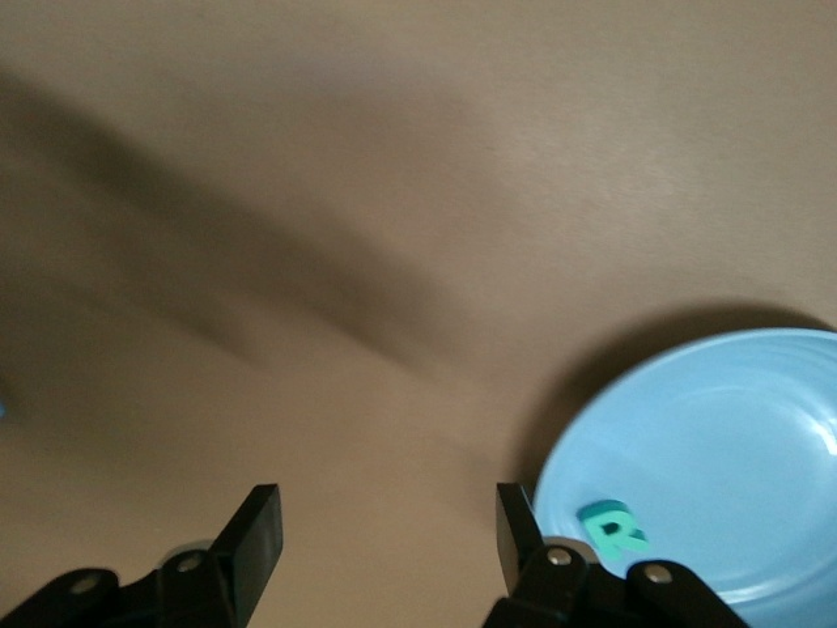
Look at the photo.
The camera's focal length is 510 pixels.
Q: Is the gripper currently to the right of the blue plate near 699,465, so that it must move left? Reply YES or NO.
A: NO
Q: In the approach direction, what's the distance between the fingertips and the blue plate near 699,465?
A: approximately 3.2 inches
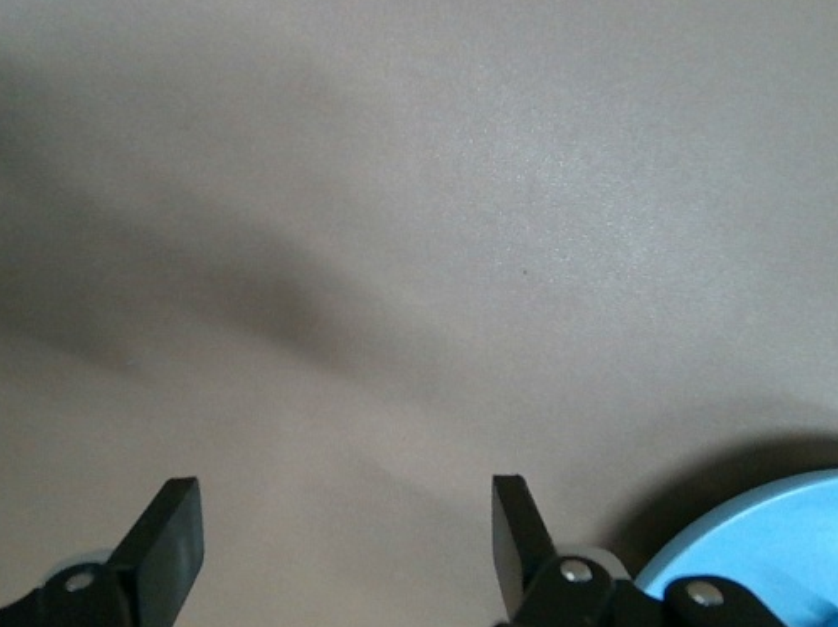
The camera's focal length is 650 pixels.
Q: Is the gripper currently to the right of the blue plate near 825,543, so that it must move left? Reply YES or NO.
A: NO
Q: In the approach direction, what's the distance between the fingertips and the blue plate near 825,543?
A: approximately 3.3 inches
